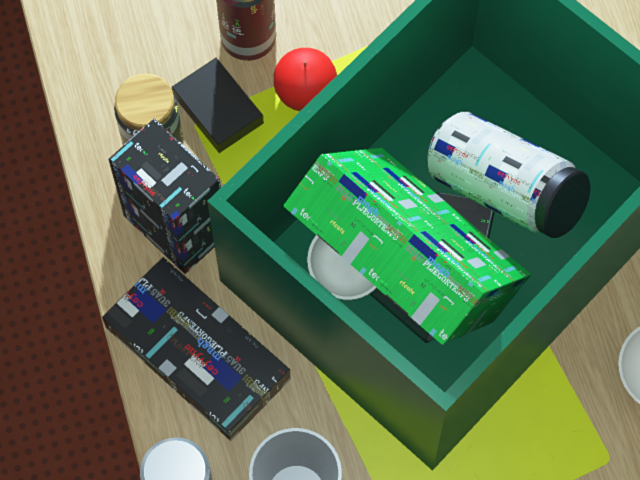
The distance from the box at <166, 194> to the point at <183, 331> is 0.5 ft.
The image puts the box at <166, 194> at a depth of 5.9 ft.
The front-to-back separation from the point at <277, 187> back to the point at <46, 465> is 3.2 ft.
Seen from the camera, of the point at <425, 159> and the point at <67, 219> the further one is the point at <67, 219>.
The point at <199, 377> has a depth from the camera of 6.0 ft.
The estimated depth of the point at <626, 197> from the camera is 6.4 ft.
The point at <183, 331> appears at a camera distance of 6.1 ft.
